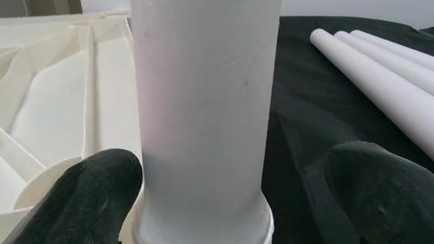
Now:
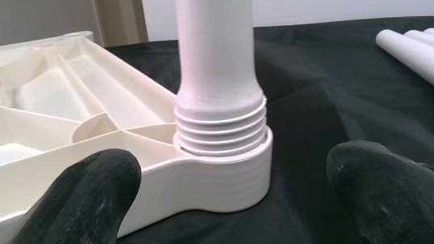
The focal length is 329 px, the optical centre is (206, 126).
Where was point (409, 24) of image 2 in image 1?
[338, 25]
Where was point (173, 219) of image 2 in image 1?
hidden
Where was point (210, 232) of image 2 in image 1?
out of view
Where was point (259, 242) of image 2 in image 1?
out of view
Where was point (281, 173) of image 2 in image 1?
hidden
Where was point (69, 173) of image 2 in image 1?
on the gripper
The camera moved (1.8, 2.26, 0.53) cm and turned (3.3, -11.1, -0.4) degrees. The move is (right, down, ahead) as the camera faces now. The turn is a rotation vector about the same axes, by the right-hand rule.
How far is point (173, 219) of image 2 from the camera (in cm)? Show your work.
In image 1: hidden, so can't triangulate
Depth by eye ~ 16.7 cm
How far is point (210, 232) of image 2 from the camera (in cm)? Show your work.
In image 1: out of view, so can't triangulate
Depth by eye ~ 15.7 cm
